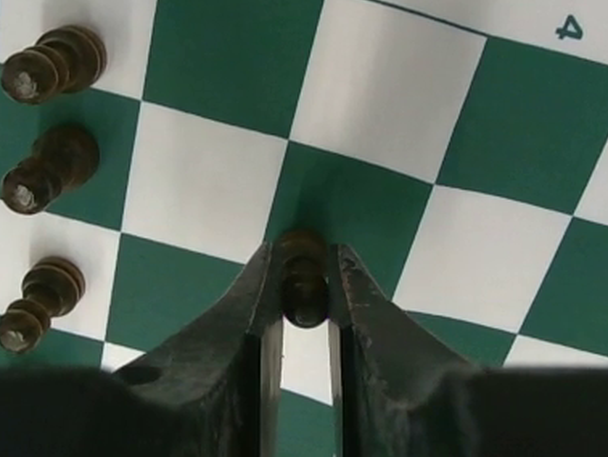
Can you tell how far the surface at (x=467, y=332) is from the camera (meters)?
0.175m
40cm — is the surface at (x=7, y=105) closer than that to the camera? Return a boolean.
True
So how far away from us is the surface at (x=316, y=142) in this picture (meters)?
0.153m
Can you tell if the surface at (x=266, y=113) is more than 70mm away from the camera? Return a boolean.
True
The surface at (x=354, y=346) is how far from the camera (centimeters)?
8.9cm
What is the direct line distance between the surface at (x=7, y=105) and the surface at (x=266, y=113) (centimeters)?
6.5cm
